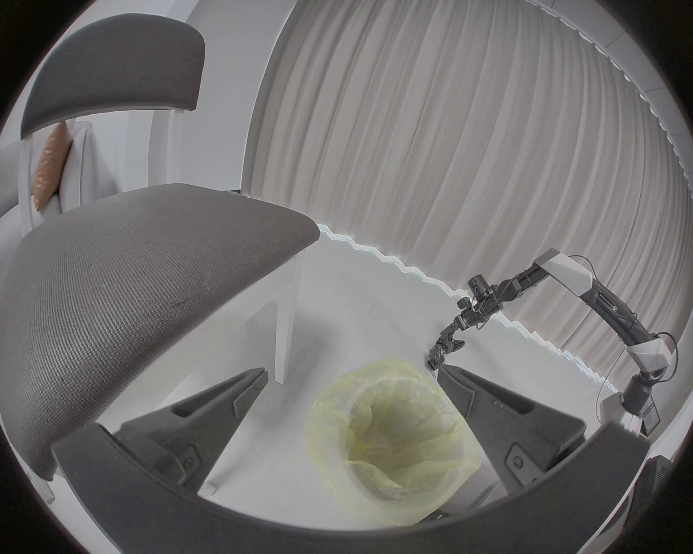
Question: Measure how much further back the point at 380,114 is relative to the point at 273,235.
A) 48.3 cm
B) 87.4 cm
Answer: B

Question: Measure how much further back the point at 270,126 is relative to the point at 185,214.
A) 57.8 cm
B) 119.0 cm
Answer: B

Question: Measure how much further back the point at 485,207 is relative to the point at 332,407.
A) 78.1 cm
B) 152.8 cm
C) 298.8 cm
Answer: A

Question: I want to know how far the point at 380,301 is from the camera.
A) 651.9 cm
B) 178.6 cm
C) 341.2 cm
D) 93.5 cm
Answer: D

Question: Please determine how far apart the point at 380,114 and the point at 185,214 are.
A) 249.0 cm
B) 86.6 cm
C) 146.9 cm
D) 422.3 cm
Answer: C

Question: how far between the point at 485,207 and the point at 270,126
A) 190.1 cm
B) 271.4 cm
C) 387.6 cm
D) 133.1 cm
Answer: A

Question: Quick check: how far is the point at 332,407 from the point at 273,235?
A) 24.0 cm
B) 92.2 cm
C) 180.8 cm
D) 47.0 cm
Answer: A

